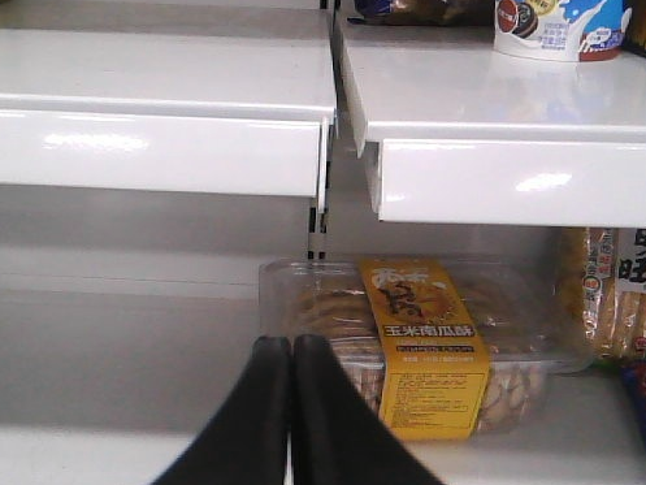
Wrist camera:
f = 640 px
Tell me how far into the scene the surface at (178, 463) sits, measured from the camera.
7.5 cm.
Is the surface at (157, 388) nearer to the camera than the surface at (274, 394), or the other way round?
The surface at (274, 394).
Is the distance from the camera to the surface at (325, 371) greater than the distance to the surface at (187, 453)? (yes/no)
Yes.
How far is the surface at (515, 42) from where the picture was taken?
35.1 cm.
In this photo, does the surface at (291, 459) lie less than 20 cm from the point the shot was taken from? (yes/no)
Yes.
